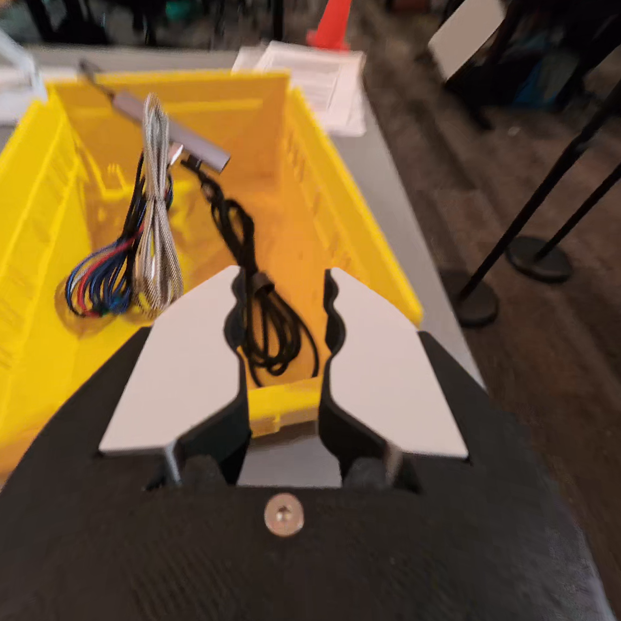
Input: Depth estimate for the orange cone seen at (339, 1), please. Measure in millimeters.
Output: roughly 2284 mm
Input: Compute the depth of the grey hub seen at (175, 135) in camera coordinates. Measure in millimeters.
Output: roughly 235 mm
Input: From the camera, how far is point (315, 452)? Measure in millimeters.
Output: roughly 210 mm
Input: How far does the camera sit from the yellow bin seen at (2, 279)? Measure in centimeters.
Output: roughly 16.6 cm
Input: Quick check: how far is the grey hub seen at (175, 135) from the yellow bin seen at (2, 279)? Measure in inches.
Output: roughly 6.0 in
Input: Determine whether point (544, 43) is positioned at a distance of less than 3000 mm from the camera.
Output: yes
